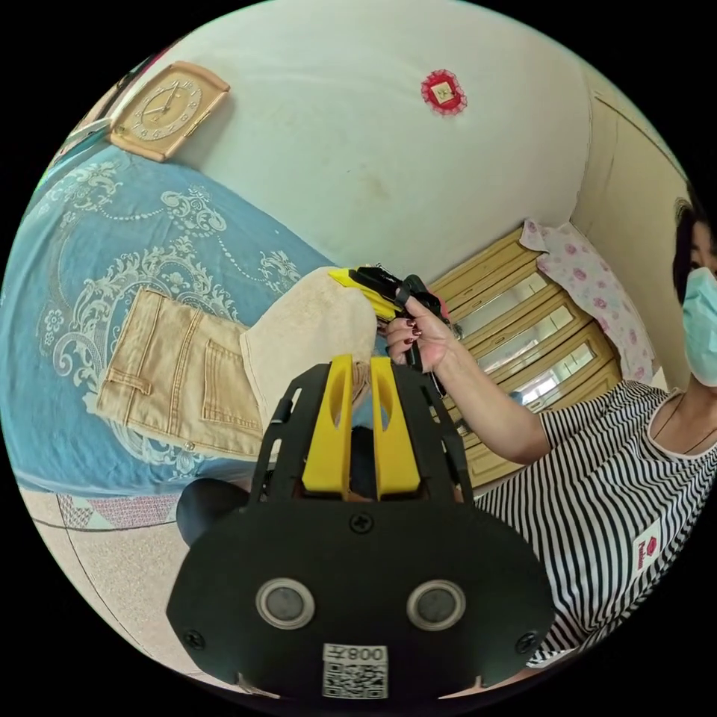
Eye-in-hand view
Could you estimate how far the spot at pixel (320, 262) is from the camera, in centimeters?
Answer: roughly 182.0 centimeters
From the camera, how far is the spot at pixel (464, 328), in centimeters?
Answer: roughly 298.4 centimeters
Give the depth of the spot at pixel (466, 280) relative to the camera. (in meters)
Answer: roughly 2.885 meters
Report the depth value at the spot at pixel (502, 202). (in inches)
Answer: roughly 75.5 inches
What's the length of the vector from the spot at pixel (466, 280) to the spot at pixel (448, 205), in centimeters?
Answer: roughly 128.3 centimeters
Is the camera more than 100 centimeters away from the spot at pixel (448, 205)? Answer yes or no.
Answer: yes
